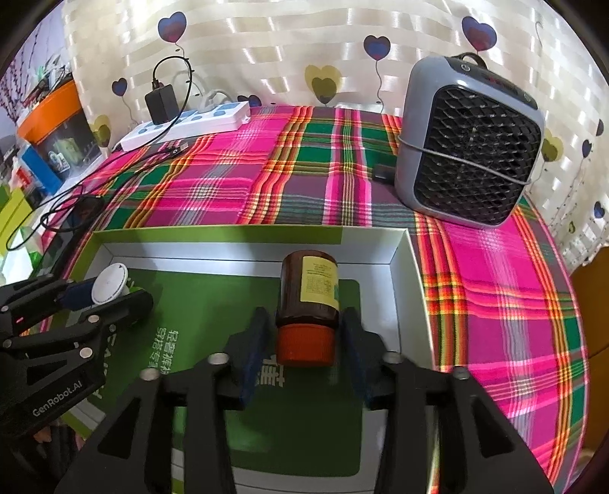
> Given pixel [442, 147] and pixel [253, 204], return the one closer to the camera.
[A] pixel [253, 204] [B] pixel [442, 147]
[B] pixel [442, 147]
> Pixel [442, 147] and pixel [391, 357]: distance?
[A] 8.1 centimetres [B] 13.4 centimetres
[B] 13.4 centimetres
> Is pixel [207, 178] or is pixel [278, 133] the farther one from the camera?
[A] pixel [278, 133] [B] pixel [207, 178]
[A] pixel [278, 133]
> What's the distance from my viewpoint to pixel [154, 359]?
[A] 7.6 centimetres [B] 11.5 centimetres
[B] 11.5 centimetres
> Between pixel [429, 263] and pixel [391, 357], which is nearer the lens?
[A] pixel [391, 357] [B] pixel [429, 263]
[A] pixel [391, 357]
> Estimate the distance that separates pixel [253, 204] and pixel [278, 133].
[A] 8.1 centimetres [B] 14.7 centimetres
[B] 14.7 centimetres
